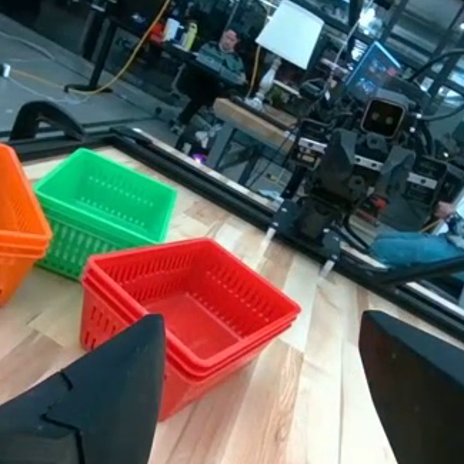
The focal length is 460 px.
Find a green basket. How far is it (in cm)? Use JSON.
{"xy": [106, 204], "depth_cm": 51.7}
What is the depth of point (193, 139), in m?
2.641
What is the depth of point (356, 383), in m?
0.480
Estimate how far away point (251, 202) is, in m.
0.820
